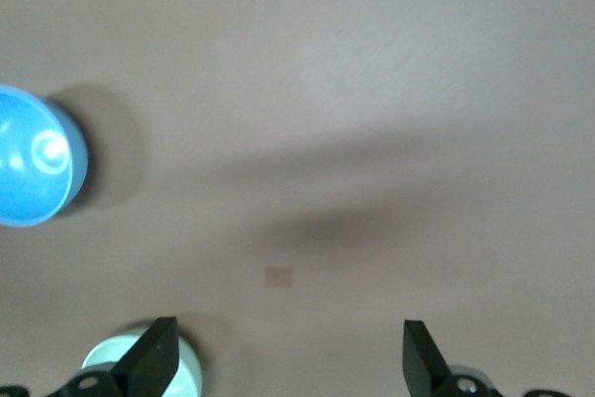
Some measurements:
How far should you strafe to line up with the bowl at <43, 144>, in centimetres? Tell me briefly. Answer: Approximately 28.0 cm left.
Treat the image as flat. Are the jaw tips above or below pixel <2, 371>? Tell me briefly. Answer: The jaw tips appear above pixel <2, 371> in the image.
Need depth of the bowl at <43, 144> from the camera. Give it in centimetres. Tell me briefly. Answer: About 40.2 cm.
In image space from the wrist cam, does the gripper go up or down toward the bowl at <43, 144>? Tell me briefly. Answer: Up, toward the bowl at <43, 144>.
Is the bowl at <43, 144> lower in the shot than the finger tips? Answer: No.
